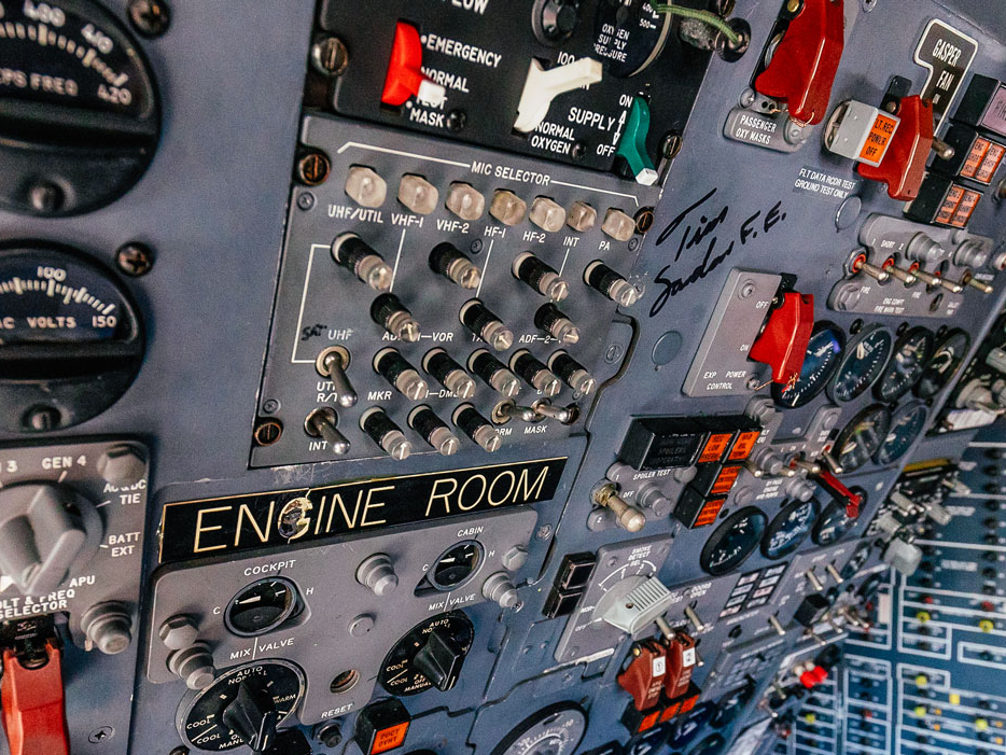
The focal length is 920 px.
Tell me how far it is between the small round dial at (28, 336) and the black placard at (346, 508). Use centimeters. Just the number.
11.3
Which one is closer to the lens, the black placard at (346, 508) or the surface at (71, 289), in this image?
surface at (71, 289)
Please tell me the depth of the red guarded switch at (32, 695) as seen from the camera. Use centimeters. Just the number.
26.3
How far does the small round dial at (28, 336) lie from the point of view of this shot in centimeters? Just the number.
22.7
quick check: the surface at (211, 54) or the surface at (154, 430) closer to cam?
surface at (211, 54)
Estimate the camera's range to the mode selector dial at (25, 537). Use centimeters. Just the number.
23.4
In this picture, how far from the camera is the surface at (274, 108) in centimeters? Just the number.
23.1
